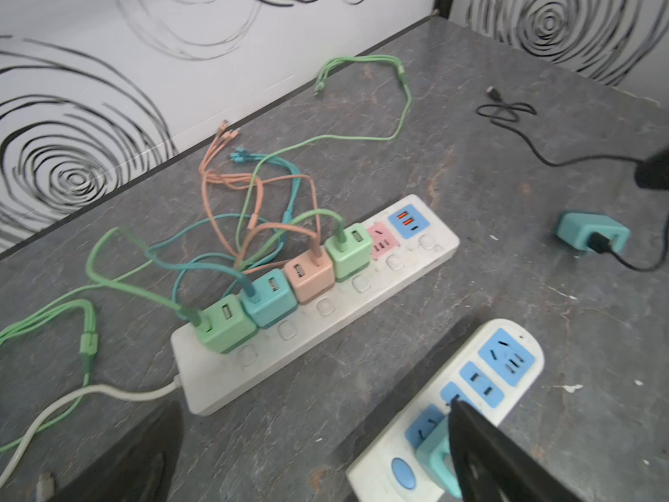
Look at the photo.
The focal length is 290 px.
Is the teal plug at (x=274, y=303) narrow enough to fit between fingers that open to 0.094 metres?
Yes.
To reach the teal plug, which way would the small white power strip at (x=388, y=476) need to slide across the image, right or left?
Left.
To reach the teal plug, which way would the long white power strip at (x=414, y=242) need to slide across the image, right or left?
Left.
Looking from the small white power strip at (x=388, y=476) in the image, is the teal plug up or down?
Up.
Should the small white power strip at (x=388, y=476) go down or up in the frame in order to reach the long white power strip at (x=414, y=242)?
Up.
